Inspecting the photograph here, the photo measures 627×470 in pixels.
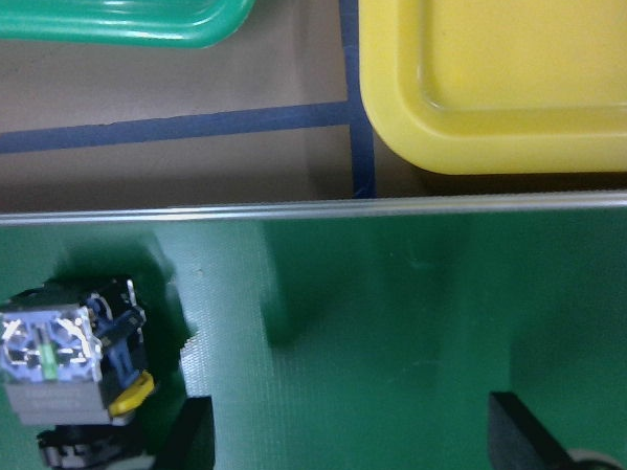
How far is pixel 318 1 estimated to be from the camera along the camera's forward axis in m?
0.204

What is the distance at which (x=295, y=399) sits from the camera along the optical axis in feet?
0.544

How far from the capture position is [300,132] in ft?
0.710

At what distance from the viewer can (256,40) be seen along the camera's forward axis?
210mm

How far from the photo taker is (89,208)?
23.8 cm

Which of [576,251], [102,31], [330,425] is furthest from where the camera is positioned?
[102,31]

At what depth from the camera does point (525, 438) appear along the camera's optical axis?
0.120m

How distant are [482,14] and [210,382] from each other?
0.176 meters

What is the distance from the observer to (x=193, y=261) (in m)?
0.160

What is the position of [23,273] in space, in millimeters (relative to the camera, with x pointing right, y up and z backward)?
(-101, -14, -170)

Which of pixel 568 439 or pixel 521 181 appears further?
pixel 521 181

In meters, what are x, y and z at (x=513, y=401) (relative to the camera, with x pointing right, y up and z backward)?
(0.057, -0.047, -0.138)

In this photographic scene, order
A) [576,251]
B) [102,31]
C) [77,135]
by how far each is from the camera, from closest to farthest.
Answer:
[576,251] → [102,31] → [77,135]

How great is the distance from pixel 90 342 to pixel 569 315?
0.478 ft

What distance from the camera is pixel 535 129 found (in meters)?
0.182

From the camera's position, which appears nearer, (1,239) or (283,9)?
(1,239)

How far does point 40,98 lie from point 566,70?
234 mm

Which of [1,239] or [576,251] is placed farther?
[1,239]

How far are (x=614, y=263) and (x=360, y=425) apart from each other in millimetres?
94

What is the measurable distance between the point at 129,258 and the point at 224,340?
1.67 inches

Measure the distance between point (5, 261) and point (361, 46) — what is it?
0.485 feet

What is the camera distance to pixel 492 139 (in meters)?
0.178

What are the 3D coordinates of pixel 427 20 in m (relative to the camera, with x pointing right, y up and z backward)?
(0.046, 0.087, -0.197)
